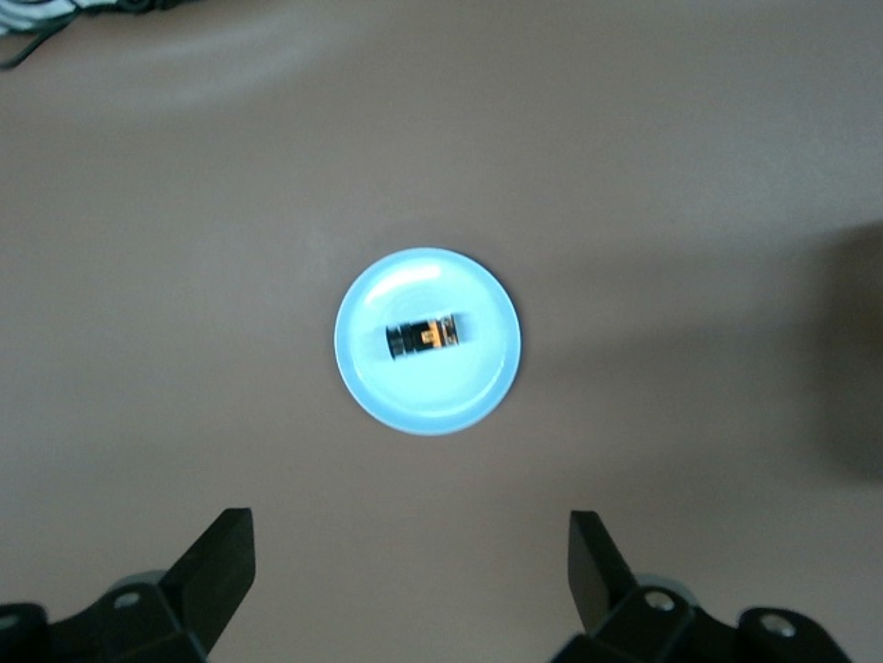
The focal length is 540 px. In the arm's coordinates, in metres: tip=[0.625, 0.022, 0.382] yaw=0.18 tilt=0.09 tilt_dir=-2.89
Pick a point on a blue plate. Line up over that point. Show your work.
Blue plate: at (433, 392)
Going straight down, the gripper lands at: (471, 363)
Error right in the image ~ -0.039 m
Error up in the image ~ -0.030 m
Image right, in the arm's axes = (cos(yaw), sin(yaw)) = (cos(0.18), sin(0.18)) = (0.984, 0.179)
Image up, in the arm's axes = (-sin(yaw), cos(yaw)) = (-0.179, 0.984)
Move = error right * image right + error up * image up = -0.039 * (0.984, 0.179) + (-0.030) * (-0.179, 0.984) = (-0.033, -0.037) m
Target = tip + move = (0.625, 0.022) + (-0.033, -0.037) = (0.592, -0.015) m
Length of the move = sqrt((-0.033)**2 + (-0.037)**2) = 0.050 m
Lined up before the move (within 0.02 m)? 0.050 >= 0.02, so no
